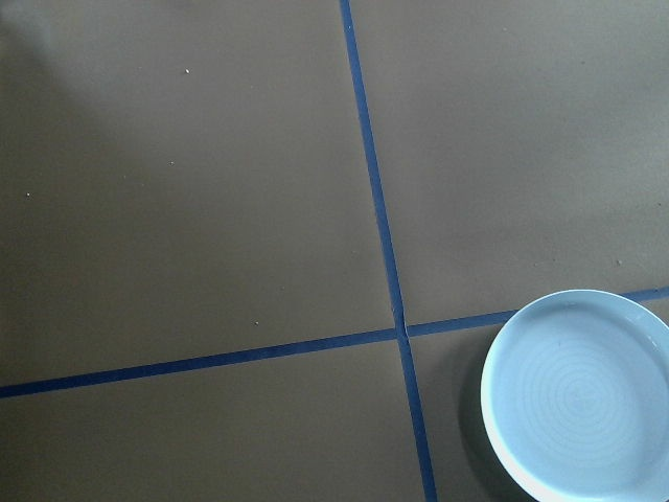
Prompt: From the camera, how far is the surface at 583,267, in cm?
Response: 44.5 centimetres

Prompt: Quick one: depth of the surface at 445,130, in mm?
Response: 476 millimetres

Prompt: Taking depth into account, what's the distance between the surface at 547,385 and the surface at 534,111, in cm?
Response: 25.9 centimetres

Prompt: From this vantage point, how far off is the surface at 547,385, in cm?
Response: 42.1 centimetres

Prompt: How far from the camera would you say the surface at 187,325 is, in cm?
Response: 44.1 centimetres

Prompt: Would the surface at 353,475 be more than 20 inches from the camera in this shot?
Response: no

